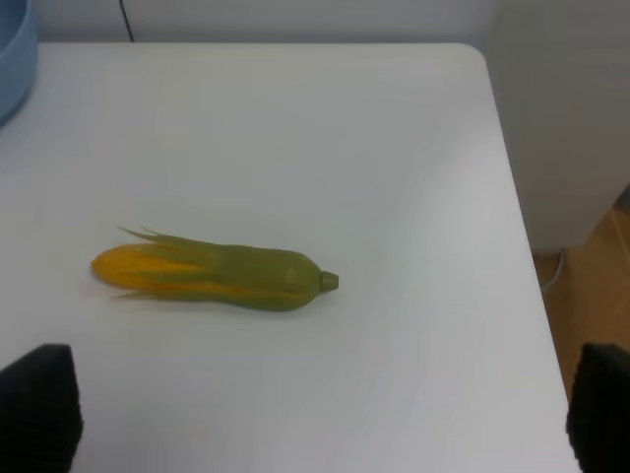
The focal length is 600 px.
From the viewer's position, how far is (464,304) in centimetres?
51.4

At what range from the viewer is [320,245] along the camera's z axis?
53.8cm

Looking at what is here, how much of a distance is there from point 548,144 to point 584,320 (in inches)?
22.70

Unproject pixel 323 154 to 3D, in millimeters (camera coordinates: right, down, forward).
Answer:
(6, -82, 594)

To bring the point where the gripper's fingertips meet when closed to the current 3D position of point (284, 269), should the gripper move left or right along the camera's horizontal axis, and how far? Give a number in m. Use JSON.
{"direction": "left", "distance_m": 0.028}

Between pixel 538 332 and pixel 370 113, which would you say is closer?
pixel 538 332

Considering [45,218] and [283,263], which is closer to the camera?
[283,263]

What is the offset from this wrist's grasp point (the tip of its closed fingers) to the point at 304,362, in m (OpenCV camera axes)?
(-0.012, 0.070, 0.359)

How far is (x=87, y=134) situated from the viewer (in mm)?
588

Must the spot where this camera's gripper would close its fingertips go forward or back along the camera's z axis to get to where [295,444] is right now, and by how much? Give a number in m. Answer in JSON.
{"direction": "forward", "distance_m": 0.323}

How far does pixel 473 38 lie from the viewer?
703 millimetres

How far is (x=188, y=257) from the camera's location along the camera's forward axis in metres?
0.479

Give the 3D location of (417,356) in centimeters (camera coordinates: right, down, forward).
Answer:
(8.1, 9.6, 48.7)

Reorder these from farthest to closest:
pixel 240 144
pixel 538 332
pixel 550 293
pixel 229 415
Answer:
1. pixel 550 293
2. pixel 240 144
3. pixel 538 332
4. pixel 229 415

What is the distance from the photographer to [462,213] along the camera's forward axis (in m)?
0.566

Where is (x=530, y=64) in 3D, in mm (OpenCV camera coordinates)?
(301, -244, 855)

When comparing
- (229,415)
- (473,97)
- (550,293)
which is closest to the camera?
(229,415)

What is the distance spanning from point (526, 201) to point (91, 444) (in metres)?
0.978

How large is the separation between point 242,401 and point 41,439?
0.367m

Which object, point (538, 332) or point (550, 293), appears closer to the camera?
point (538, 332)

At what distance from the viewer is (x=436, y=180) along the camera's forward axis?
585mm

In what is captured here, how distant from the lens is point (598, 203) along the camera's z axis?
122.2 cm

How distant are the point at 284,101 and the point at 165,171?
14.8cm

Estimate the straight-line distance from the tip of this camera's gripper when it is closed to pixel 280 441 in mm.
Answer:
347

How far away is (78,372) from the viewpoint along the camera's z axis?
0.463 m

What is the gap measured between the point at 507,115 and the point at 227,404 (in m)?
0.694

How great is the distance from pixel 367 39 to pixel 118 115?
292mm
